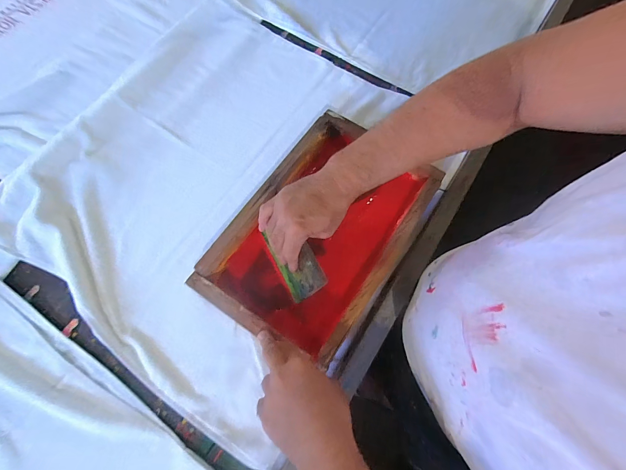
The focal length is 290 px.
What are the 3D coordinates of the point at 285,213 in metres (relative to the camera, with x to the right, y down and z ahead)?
(-0.038, -0.029, 0.392)

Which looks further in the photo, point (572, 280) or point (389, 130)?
point (389, 130)

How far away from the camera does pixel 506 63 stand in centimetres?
30.3

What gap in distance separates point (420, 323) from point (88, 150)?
0.68 meters

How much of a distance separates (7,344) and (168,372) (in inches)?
10.81

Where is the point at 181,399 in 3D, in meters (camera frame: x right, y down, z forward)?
(-0.196, 0.245, 0.433)

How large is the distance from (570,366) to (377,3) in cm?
83.7

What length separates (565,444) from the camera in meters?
0.19

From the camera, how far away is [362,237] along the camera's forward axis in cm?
53.1

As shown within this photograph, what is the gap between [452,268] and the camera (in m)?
0.37

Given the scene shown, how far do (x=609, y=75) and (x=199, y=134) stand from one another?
0.61 m

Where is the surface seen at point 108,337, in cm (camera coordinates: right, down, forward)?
(-32.8, 16.4, 46.5)

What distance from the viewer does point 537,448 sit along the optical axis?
208 mm

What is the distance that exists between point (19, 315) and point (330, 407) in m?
0.54

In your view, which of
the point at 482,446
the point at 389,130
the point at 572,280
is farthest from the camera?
the point at 389,130

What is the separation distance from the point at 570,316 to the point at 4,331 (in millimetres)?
753

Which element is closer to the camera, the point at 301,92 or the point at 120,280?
the point at 120,280

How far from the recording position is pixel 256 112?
631mm

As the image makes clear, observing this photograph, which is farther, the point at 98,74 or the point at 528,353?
the point at 98,74

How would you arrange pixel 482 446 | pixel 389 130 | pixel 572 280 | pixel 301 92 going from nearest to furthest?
1. pixel 572 280
2. pixel 482 446
3. pixel 389 130
4. pixel 301 92

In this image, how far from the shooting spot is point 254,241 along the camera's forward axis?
0.51 meters

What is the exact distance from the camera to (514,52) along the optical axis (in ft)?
0.99

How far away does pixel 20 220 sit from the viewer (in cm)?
52.0
